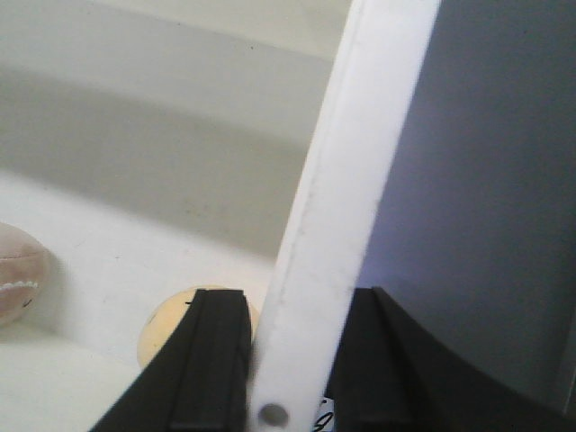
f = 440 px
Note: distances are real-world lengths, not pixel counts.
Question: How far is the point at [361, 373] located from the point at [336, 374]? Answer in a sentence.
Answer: I get 0.012 metres.

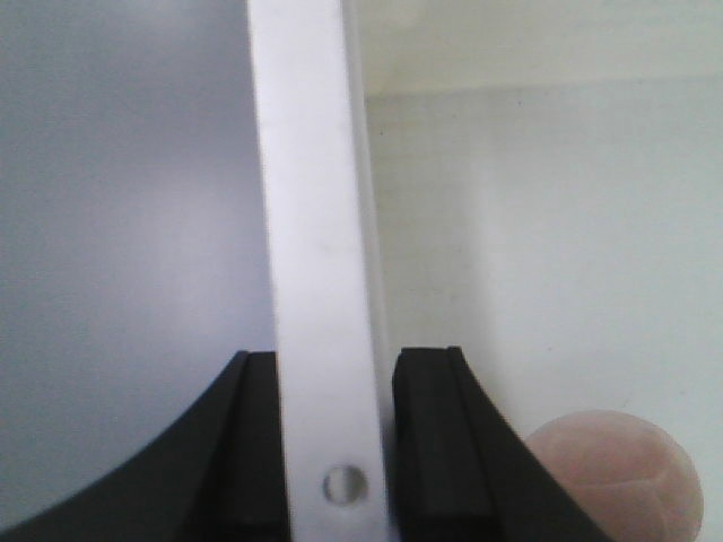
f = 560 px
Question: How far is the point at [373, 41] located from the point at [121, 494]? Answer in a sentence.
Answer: I get 0.215 metres.

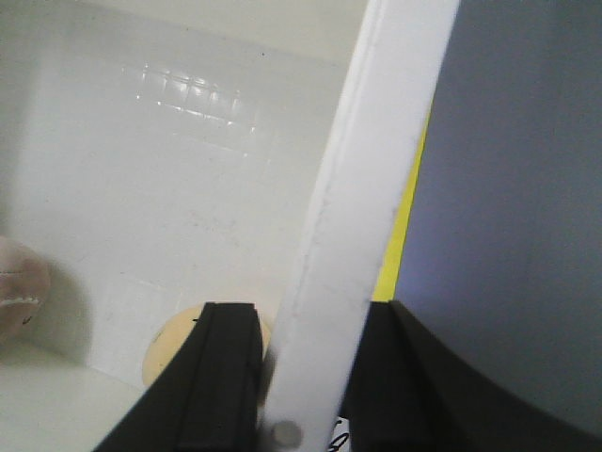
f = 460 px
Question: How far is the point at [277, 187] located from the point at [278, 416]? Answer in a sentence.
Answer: I get 0.257 metres.

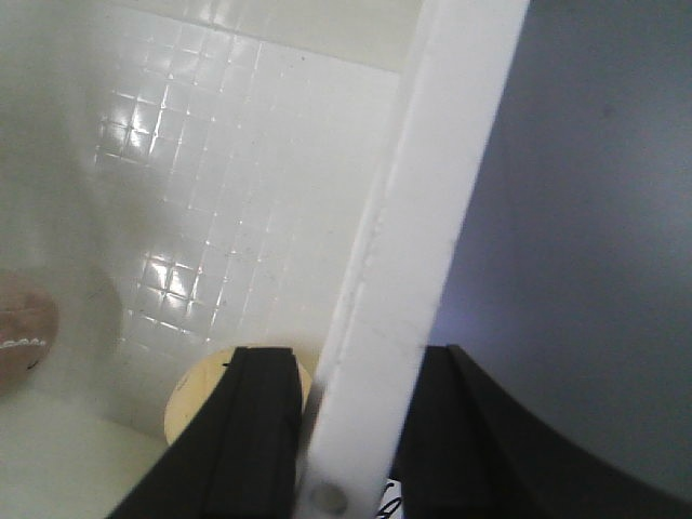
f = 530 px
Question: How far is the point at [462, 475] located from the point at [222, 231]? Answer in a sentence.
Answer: I get 0.263 metres.

